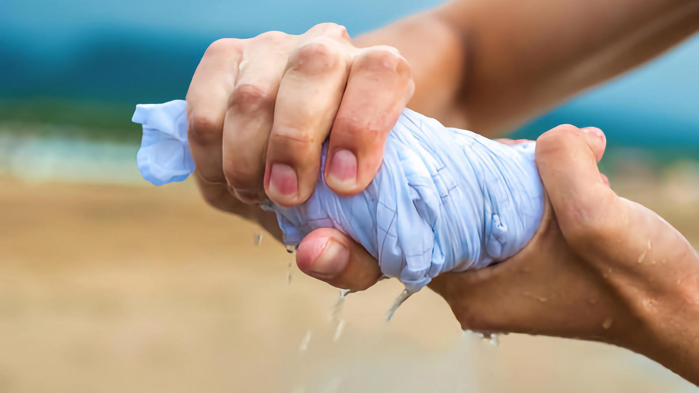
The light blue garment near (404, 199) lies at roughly 286 mm from the camera.
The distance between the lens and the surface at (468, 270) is 321 mm.
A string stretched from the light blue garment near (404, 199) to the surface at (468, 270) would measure 56 mm.
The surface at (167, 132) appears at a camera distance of 294 mm.
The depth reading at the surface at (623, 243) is 297 mm.
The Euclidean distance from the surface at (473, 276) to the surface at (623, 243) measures 62 mm.
